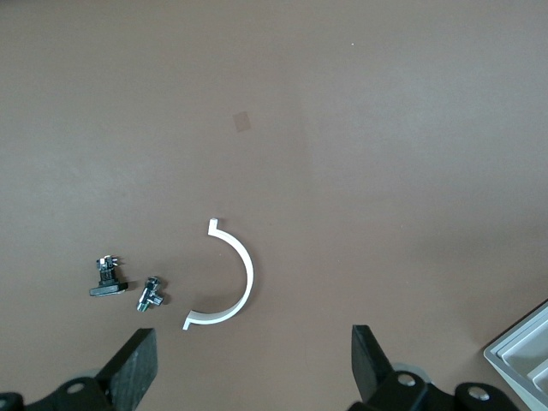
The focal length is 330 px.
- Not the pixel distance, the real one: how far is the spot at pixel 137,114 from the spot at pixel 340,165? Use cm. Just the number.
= 34.7
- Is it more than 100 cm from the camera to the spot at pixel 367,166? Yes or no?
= No.
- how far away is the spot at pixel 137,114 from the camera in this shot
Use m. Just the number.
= 0.549
